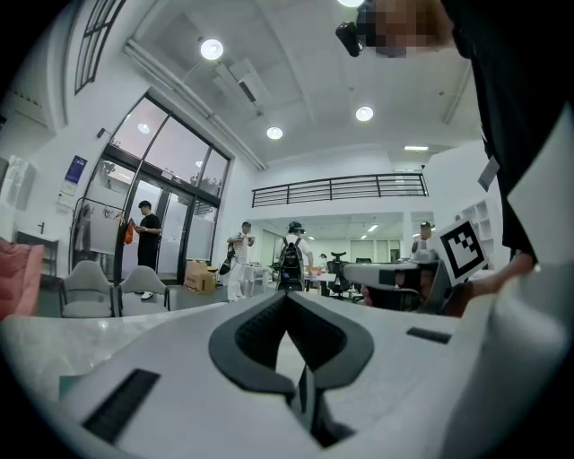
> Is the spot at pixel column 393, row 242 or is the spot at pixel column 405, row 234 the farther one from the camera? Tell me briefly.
Looks like the spot at pixel column 393, row 242.
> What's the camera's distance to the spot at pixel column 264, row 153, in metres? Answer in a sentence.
I'd say 5.46 meters.
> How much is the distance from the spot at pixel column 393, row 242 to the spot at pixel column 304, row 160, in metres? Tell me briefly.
Close to 6.04 meters.
